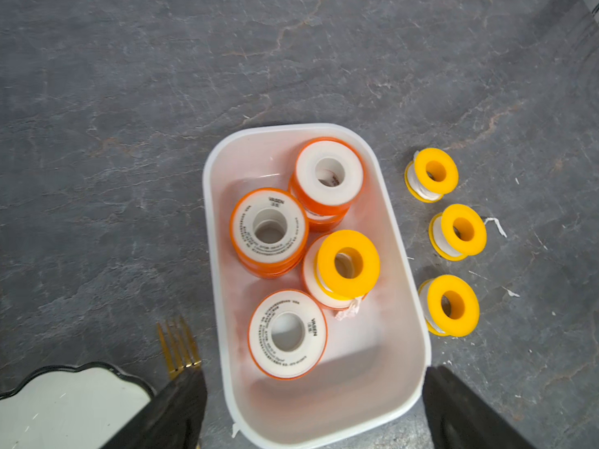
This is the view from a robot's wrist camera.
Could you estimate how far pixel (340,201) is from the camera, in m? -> Estimated at 0.260 m.
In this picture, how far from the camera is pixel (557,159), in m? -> I'd estimate 0.386 m.
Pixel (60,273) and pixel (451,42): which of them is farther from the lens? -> Pixel (451,42) is further.
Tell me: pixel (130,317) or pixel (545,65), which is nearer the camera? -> Pixel (130,317) is closer.
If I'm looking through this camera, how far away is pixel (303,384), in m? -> It's about 0.258 m away.
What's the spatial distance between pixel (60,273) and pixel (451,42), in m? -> About 0.587 m, straight-line.
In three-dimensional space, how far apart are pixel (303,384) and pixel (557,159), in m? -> approx 0.463 m
